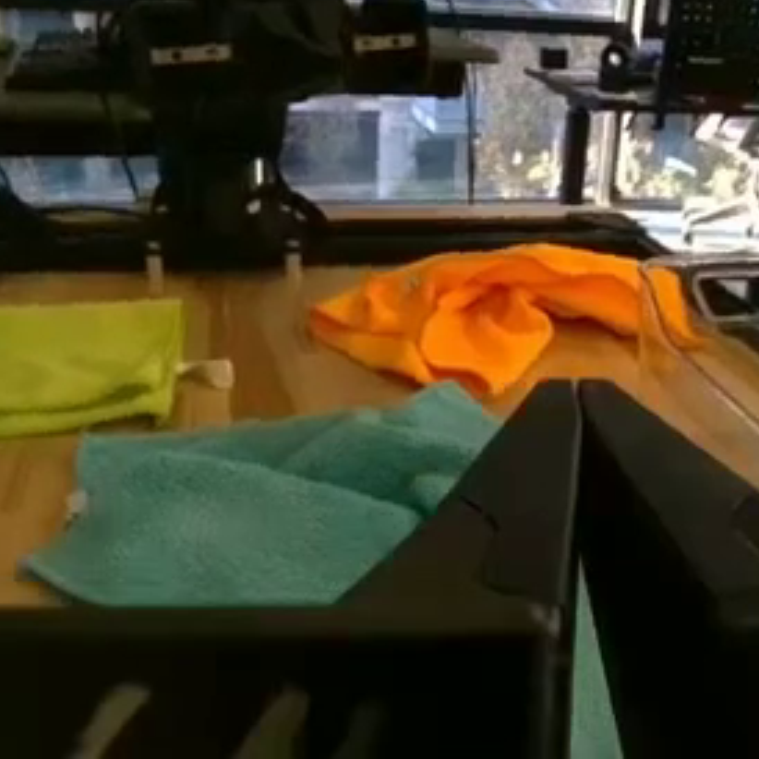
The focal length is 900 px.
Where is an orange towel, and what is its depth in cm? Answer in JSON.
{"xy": [447, 317], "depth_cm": 60.8}
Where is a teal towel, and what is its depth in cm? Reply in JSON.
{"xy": [234, 519], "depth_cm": 39.9}
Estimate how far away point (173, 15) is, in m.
0.539
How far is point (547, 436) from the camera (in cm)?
8.8
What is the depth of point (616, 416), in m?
0.093
